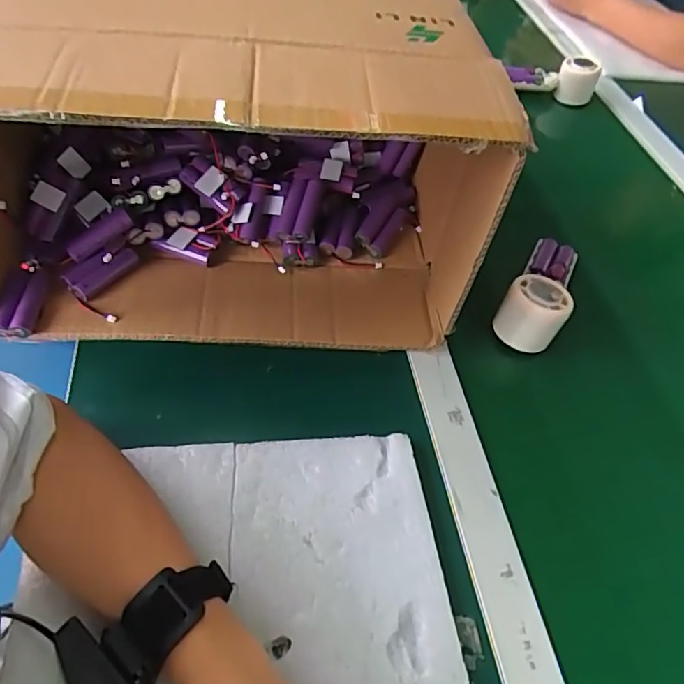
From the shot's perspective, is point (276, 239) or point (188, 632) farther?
point (276, 239)

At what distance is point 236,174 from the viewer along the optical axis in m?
0.536

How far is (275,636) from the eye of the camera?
1.181 feet

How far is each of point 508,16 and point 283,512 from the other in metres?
1.158

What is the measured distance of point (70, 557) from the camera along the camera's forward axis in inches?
13.05

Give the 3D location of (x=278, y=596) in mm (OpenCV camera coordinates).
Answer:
(-43, 167, 371)

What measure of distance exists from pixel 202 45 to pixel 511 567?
43.4 centimetres

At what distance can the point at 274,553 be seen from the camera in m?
0.387

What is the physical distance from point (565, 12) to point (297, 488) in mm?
1058

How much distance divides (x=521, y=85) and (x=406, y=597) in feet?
2.499

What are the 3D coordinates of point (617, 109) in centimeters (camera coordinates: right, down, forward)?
(43.0, -36.7, 86.5)

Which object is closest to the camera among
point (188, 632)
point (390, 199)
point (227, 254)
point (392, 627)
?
point (188, 632)

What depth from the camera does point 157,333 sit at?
1.572 feet

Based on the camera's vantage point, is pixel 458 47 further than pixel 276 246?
No

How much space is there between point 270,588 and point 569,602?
236 millimetres

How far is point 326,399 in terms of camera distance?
46.5 cm

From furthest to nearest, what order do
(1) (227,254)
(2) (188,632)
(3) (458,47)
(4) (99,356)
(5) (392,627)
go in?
(1) (227,254) → (4) (99,356) → (3) (458,47) → (5) (392,627) → (2) (188,632)

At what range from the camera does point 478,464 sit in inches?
18.25

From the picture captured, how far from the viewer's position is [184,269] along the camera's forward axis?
52.7cm

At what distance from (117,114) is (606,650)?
496 millimetres

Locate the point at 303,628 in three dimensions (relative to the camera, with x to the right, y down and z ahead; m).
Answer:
(-0.026, 0.183, 0.365)

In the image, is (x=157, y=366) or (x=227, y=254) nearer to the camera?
(x=157, y=366)

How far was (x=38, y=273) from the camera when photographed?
49.0cm
